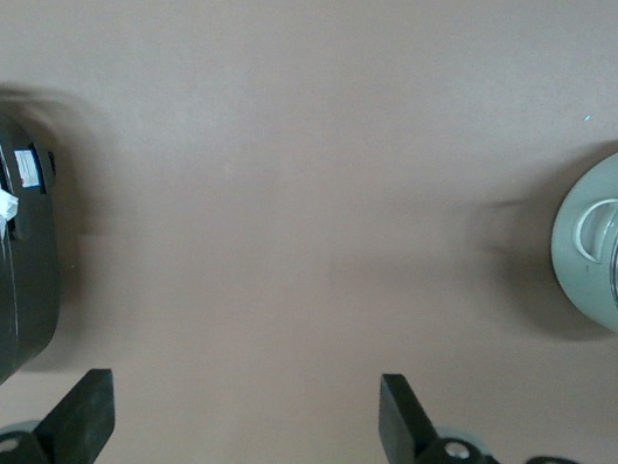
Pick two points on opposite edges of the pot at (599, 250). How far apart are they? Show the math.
Real size ≈ 19.6 cm
Edges: (598, 164), (598, 323)
Size in pixels = 323 − 164 = 159 px
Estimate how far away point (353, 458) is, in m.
0.684
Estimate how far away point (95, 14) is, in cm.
59.3
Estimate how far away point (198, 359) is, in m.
0.670
